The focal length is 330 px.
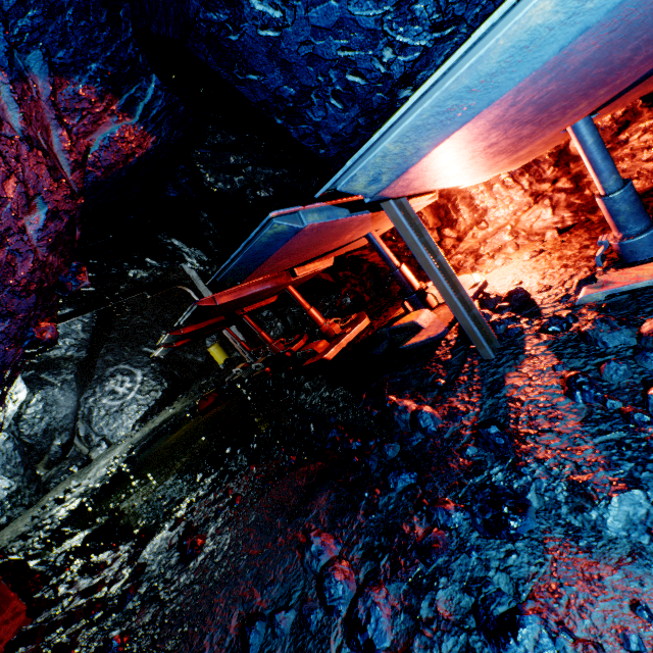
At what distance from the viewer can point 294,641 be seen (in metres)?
1.96

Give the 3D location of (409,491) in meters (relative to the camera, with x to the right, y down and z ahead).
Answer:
(0.62, 1.24, 2.45)

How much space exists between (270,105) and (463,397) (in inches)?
104

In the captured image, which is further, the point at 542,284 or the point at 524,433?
the point at 542,284

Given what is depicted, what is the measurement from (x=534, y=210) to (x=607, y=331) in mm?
3690

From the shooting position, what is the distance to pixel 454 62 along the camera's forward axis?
1.36m

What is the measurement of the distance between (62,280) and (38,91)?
91 centimetres

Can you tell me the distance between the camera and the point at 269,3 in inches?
47.0

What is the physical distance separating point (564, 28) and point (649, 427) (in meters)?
1.98

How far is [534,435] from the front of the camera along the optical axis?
217 centimetres

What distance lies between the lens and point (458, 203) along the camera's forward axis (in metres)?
5.93

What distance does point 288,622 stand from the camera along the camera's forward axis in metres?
2.06

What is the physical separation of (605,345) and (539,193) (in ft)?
12.3

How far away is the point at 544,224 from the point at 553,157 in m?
0.99

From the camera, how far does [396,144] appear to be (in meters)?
1.79

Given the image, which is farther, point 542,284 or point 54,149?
point 542,284

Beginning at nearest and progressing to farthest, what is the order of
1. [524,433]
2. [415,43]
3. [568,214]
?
[415,43] < [524,433] < [568,214]

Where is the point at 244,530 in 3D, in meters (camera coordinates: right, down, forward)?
(-0.82, 2.03, 3.26)

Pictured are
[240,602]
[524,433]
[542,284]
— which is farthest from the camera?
[542,284]

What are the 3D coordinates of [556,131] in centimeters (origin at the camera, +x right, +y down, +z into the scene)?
(186, -158, 264)

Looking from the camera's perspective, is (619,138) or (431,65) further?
(619,138)

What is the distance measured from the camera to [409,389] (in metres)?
3.64

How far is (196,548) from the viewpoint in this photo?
133 inches
